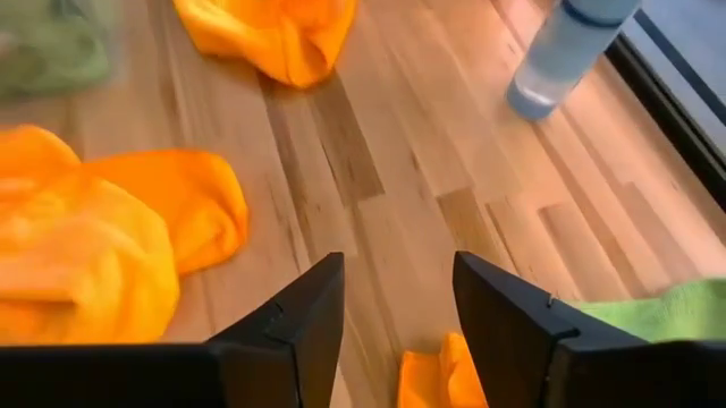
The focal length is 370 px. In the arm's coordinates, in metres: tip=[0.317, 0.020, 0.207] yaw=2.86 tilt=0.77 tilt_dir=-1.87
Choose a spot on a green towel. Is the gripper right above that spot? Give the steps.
Green towel: at (684, 315)
Spot straight below the gripper: (377, 332)
Gap right in the picture ~ 0.253 m
Gap up in the picture ~ 0.013 m
Picture right, in the arm's axes = (cos(yaw), sin(yaw)) = (cos(2.86), sin(2.86)) = (-0.961, 0.278)
Picture up, in the arm's axes = (-sin(yaw), cos(yaw)) = (-0.278, -0.961)
Move = gap right * picture right + gap up * picture up = 0.253 * (-0.961, 0.278) + 0.013 * (-0.278, -0.961) = (-0.247, 0.058) m
Goal = tip + move = (0.317, 0.020) + (-0.247, 0.058) = (0.070, 0.078) m
Distance to move = sqrt((-0.247)**2 + 0.058**2) = 0.254 m
Lined up (within 0.02 m)? 0.254 >= 0.02, so no
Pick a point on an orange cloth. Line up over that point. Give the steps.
Orange cloth: at (439, 384)
Spot straight below the gripper: (377, 332)
Gap right in the picture ~ 0.049 m
Gap up in the picture ~ -0.040 m
Picture right, in the arm's axes = (cos(yaw), sin(yaw)) = (cos(2.86), sin(2.86)) = (-0.961, 0.278)
Picture up, in the arm's axes = (-sin(yaw), cos(yaw)) = (-0.278, -0.961)
Move = gap right * picture right + gap up * picture up = 0.049 * (-0.961, 0.278) + (-0.040) * (-0.278, -0.961) = (-0.036, 0.052) m
Goal = tip + move = (0.317, 0.020) + (-0.036, 0.052) = (0.281, 0.072) m
Distance to move = sqrt((-0.036)**2 + 0.052**2) = 0.063 m
Lined up before moving (within 0.02 m)? 0.063 >= 0.02, so no
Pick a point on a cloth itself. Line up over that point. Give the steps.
Cloth itself: at (280, 33)
Spot straight below the gripper: (377, 332)
Gap right in the picture ~ -0.108 m
Gap up in the picture ~ 0.305 m
Picture right, in the arm's axes = (cos(yaw), sin(yaw)) = (cos(2.86), sin(2.86)) = (-0.961, 0.278)
Picture up, in the arm's axes = (-sin(yaw), cos(yaw)) = (-0.278, -0.961)
Move = gap right * picture right + gap up * picture up = -0.108 * (-0.961, 0.278) + 0.305 * (-0.278, -0.961) = (0.019, -0.323) m
Goal = tip + move = (0.317, 0.020) + (0.019, -0.323) = (0.336, -0.303) m
Distance to move = sqrt(0.019**2 + (-0.323)**2) = 0.324 m
Lined up before moving (within 0.02 m)? 0.324 >= 0.02, so no
